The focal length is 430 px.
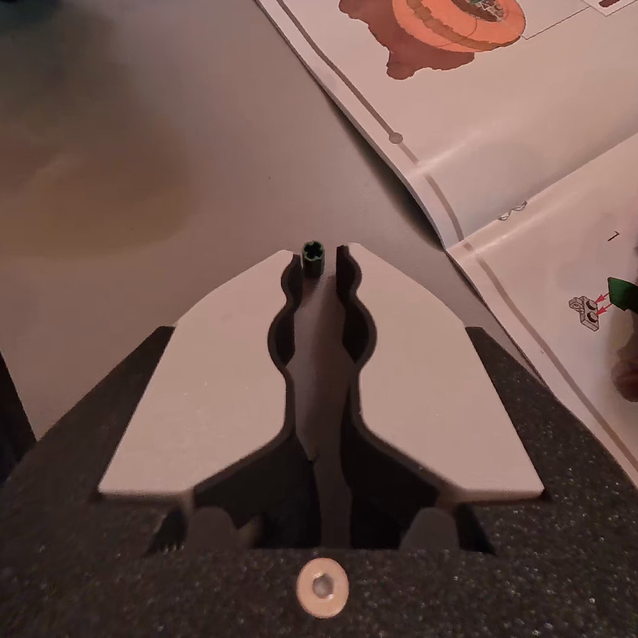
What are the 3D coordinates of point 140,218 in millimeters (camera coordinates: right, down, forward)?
(-64, -37, 153)

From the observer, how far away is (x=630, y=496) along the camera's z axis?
64 mm

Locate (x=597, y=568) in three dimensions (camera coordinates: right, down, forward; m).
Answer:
(0.035, 0.031, 0.057)

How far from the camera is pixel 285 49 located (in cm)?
17.0

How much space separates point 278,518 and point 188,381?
0.230 feet

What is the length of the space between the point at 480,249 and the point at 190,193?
0.106 m

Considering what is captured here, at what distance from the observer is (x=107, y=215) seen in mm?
154

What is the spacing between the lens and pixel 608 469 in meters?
0.068

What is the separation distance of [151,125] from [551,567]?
17.6cm

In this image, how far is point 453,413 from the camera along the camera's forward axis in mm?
76

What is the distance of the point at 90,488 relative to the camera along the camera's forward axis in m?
0.066

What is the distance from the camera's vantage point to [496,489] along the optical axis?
65 mm

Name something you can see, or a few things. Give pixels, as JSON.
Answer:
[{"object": "dark green connector", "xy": [313, 259]}]

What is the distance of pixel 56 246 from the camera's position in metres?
0.151
